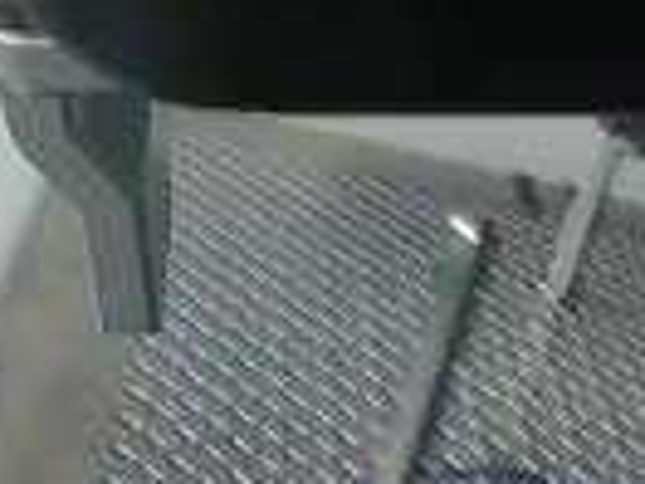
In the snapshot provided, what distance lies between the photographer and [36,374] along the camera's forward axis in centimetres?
53.8

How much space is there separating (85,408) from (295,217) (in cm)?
22.2

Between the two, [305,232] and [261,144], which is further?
[261,144]

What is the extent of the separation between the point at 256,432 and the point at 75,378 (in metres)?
0.07

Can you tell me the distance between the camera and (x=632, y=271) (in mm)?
767

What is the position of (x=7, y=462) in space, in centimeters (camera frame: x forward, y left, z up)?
(48.6, 10.3, -7.2)

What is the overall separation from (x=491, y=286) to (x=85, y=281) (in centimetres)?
20.3

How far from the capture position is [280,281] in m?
0.66

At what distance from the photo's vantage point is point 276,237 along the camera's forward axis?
699 mm

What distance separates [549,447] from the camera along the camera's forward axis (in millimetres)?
583

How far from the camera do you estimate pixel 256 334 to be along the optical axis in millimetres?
605

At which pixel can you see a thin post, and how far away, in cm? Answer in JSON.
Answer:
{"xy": [412, 447], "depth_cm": 37.4}

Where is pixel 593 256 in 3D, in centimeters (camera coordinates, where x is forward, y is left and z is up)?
(77.3, -14.1, -0.8)

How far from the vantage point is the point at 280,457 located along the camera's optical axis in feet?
1.74

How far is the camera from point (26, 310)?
577 mm

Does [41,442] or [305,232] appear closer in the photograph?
[41,442]

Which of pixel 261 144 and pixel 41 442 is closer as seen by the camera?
pixel 41 442

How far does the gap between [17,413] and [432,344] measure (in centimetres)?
20.4
